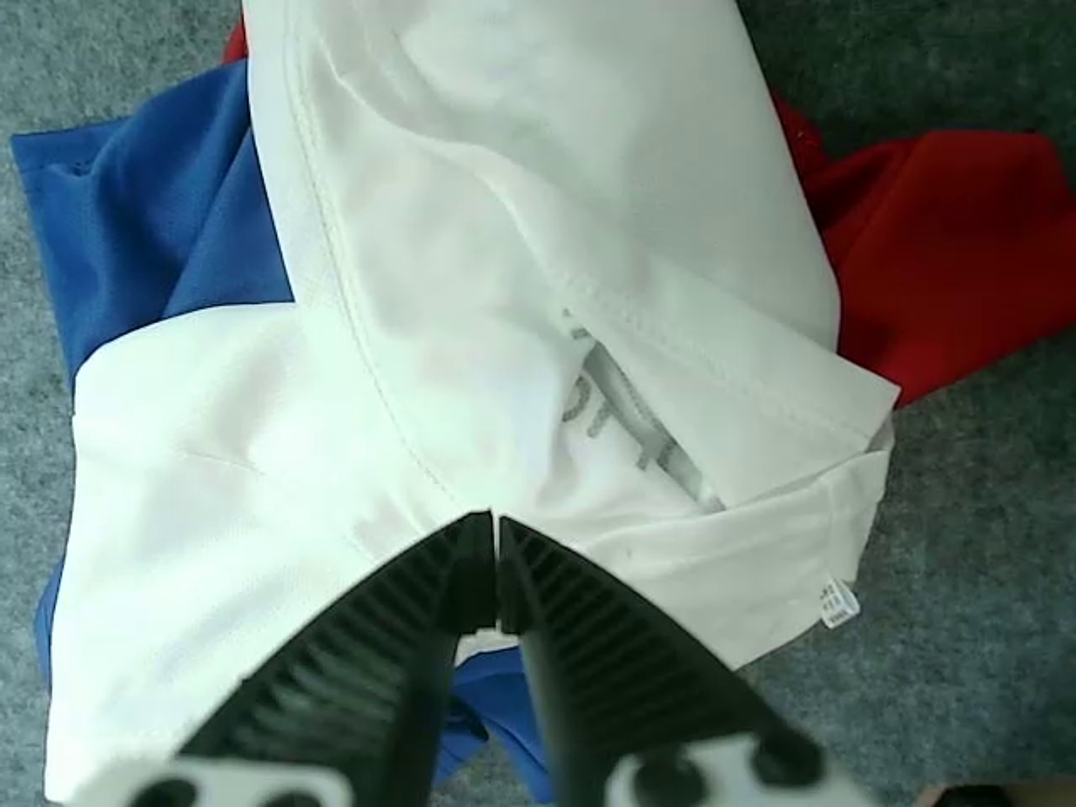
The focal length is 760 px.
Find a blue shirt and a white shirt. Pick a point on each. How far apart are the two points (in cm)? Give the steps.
Blue shirt: at (160, 221), depth ≈ 20.1 cm
White shirt: at (506, 253), depth ≈ 18.2 cm
Offset across the image ≈ 9.3 cm
Depth offset = 20.1 − 18.2 = 1.9 cm
Straight-line distance = √(offset across the image² + depth offset²) = √(9.3² + 1.9²) = 9.5 cm
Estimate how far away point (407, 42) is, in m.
0.185
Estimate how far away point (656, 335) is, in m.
0.173
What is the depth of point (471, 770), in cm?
26.8
